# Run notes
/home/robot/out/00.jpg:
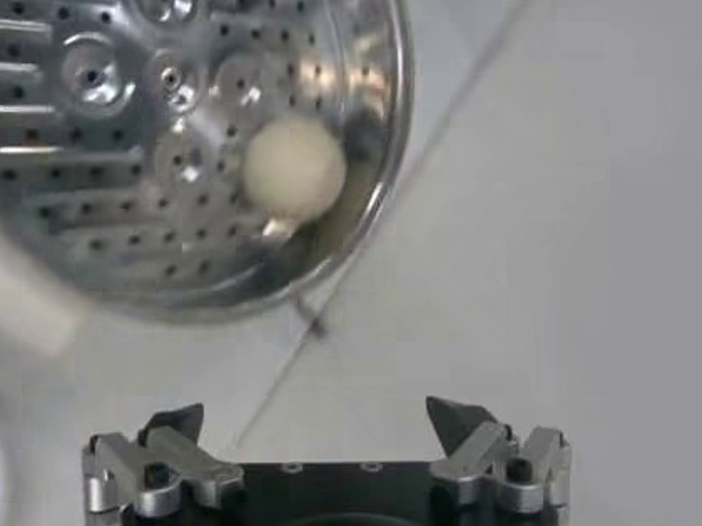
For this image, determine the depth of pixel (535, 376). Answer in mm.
453
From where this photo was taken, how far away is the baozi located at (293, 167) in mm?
369
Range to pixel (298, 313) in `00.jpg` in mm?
611
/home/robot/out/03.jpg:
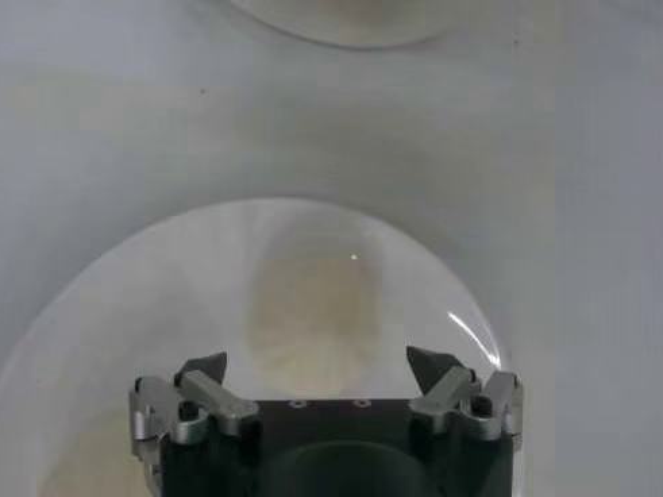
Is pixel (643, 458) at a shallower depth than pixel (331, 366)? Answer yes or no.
No
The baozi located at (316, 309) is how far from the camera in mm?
270
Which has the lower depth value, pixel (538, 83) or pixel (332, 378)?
pixel (332, 378)
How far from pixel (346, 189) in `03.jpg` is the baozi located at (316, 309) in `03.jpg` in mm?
80
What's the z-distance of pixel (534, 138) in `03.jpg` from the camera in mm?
337
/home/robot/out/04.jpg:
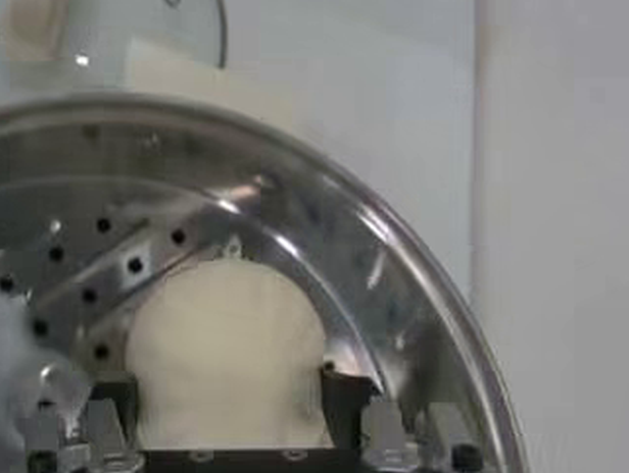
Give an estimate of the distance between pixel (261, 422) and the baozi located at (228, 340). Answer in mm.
30
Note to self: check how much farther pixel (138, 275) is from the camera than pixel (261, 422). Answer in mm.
59
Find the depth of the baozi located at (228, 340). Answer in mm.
227
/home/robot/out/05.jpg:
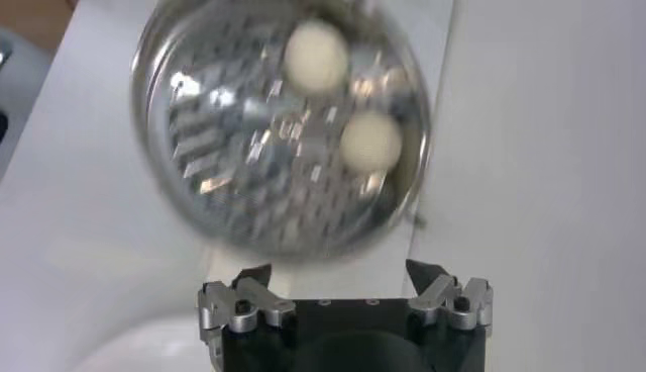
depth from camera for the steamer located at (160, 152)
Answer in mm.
319
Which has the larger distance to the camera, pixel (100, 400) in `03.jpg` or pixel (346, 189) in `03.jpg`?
pixel (346, 189) in `03.jpg`
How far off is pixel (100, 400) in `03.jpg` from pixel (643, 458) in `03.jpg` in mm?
390
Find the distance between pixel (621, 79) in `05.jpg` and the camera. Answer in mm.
389
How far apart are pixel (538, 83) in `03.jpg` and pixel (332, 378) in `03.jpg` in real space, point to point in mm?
262
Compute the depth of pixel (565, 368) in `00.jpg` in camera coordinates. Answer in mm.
444
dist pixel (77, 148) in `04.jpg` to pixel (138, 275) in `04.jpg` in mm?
63
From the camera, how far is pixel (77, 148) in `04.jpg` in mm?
253
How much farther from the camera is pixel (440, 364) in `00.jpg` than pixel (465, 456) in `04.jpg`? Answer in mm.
349
